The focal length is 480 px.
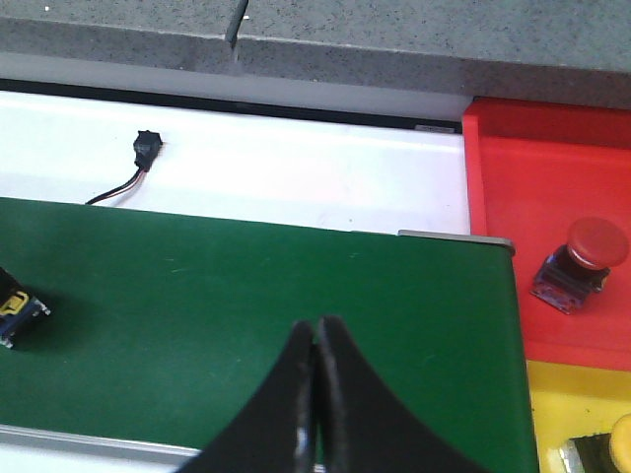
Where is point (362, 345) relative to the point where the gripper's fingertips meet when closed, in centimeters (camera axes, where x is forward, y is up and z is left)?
(17.6, -4.0, -2.7)

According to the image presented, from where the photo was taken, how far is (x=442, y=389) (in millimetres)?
279

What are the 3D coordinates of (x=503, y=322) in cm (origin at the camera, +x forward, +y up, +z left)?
(30.2, -6.0, -11.8)

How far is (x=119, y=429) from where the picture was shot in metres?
0.27

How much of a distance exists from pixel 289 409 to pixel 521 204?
0.41 m

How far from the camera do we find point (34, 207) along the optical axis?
344 mm

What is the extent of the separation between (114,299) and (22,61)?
12.48 inches

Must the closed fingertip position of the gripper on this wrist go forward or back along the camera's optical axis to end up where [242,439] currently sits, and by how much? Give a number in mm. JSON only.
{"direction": "back", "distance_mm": 50}

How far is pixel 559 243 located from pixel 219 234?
28.5 centimetres

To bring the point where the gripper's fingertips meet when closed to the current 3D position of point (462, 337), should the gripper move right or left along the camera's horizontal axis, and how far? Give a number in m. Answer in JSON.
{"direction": "right", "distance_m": 0.088}

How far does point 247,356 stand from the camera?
0.29 metres

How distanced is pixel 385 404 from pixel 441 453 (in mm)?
15

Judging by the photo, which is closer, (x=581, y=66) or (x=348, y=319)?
(x=348, y=319)

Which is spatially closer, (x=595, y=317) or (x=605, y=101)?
(x=595, y=317)

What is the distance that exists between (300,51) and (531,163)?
240 mm

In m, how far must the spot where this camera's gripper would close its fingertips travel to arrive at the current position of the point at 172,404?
0.19

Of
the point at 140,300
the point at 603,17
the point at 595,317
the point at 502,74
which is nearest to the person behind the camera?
the point at 140,300

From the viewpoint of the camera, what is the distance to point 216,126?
0.49 m

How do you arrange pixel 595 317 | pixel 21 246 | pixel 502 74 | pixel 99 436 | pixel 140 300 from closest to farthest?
1. pixel 99 436
2. pixel 140 300
3. pixel 21 246
4. pixel 595 317
5. pixel 502 74

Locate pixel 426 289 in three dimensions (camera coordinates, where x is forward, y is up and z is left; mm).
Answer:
(313, -41, -73)

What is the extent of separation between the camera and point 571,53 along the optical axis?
40.8 cm

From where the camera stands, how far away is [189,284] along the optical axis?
0.31 meters

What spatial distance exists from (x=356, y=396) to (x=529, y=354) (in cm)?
29.2

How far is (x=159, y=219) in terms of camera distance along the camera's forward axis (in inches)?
13.35

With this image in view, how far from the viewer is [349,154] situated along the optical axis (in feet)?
1.54

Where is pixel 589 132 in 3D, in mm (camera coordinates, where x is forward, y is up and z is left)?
(460, 87, -260)
